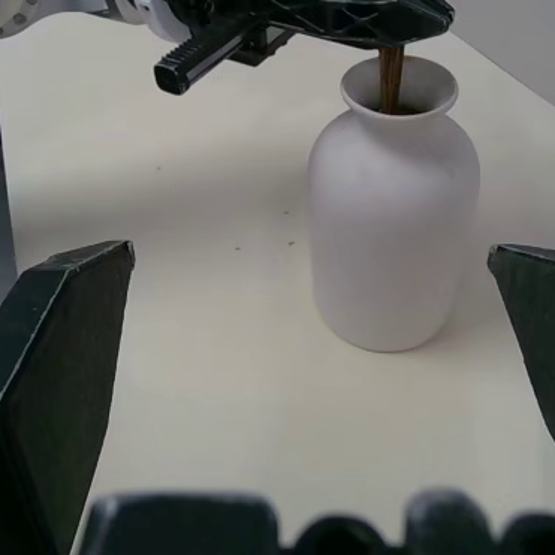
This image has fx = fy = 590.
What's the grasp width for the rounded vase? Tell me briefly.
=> The true width of the rounded vase is 7.5 cm.
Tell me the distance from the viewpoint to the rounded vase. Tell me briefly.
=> The range from the camera to the rounded vase is 24.7 cm.
